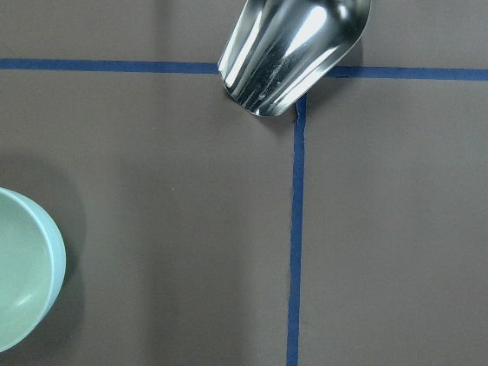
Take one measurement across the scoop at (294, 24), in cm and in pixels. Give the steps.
True span ~ 9.3 cm
Edges: (247, 1), (347, 51)
Apparent span = sqrt((347 - 247)**2 + (51 - 1)**2) = 112 px
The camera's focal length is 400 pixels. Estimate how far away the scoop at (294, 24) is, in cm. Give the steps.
Distance from the camera = focal length * true span / apparent span = 400 * 9.3 / 112 = 33.2 cm
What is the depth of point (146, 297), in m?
0.363
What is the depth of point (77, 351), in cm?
36.4
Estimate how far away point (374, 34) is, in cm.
35.9
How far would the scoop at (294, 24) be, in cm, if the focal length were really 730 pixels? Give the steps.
Distance from the camera = focal length * true span / apparent span = 730 * 9.3 / 112 = 60.6 cm
